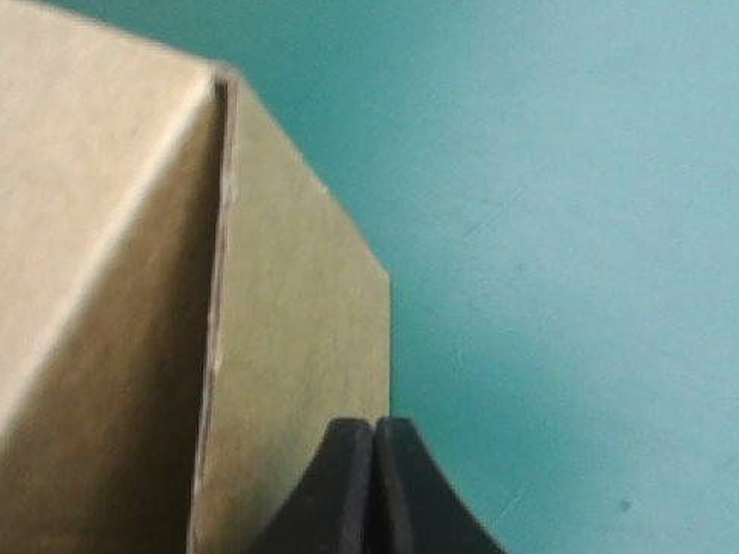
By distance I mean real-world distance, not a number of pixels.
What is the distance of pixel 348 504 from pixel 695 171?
0.219m

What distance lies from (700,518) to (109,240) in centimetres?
23.1

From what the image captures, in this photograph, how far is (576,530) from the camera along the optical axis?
25.8cm

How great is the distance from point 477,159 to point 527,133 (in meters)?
0.020

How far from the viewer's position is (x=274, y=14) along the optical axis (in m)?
0.299

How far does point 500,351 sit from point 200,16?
17.8 cm

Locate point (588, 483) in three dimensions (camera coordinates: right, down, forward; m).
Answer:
(0.075, 0.070, 0.259)

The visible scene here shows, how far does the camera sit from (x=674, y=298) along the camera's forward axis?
262 mm

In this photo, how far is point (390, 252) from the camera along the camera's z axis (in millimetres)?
280

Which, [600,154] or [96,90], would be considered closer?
[96,90]

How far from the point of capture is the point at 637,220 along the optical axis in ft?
0.876

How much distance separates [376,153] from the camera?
0.939 ft

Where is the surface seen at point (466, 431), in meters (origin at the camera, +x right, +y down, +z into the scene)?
(0.034, 0.055, 0.268)

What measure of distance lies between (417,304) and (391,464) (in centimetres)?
17.7

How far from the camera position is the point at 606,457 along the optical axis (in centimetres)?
25.9

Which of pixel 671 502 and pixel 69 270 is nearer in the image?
pixel 69 270

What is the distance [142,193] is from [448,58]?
0.705ft

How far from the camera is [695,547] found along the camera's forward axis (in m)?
0.252

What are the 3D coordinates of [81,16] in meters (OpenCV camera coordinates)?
(-0.119, -0.108, 0.312)

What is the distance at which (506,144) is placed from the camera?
10.94 inches
